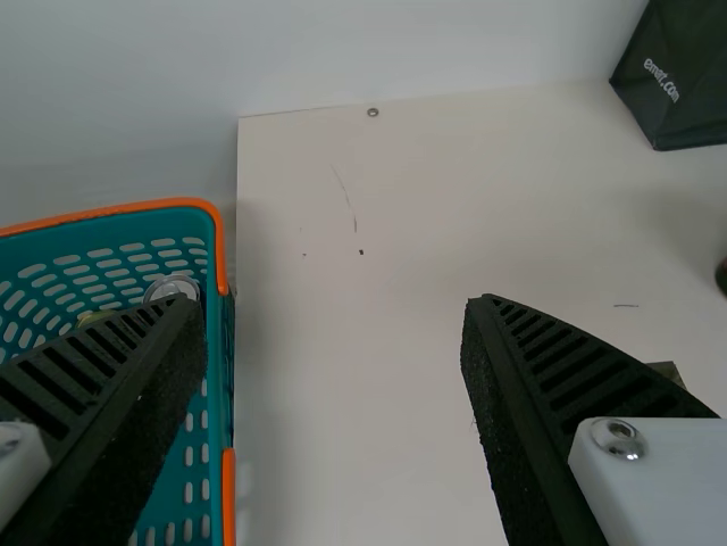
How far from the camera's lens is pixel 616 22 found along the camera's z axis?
1.664ft

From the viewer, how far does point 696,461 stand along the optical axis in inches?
2.44

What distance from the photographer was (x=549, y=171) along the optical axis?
1.626 ft

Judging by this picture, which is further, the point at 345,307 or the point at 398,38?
the point at 398,38

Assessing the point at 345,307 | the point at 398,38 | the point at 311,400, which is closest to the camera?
the point at 311,400

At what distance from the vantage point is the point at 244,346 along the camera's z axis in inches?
15.86

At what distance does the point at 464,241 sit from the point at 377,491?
246 millimetres

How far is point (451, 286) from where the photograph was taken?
427 millimetres

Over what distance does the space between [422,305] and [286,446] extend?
0.561ft

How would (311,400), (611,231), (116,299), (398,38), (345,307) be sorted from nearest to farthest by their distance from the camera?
(311,400) → (345,307) → (611,231) → (398,38) → (116,299)

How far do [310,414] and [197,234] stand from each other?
0.218 metres

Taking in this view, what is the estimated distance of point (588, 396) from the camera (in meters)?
0.080

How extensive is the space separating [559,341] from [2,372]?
10.9cm

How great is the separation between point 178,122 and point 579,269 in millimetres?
490

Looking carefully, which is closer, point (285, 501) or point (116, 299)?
point (285, 501)

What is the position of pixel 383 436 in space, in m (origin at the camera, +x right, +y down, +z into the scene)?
(0.016, 0.138, 0.360)

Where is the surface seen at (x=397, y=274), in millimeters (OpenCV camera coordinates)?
(33, 8, 435)

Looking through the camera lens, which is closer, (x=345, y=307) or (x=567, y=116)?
(x=345, y=307)

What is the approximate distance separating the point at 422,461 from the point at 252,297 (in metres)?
0.212

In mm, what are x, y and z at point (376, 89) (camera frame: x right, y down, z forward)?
(16, -217, 544)

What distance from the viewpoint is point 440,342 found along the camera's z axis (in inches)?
15.70

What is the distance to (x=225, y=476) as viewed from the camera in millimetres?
290

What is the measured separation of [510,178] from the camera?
492 mm
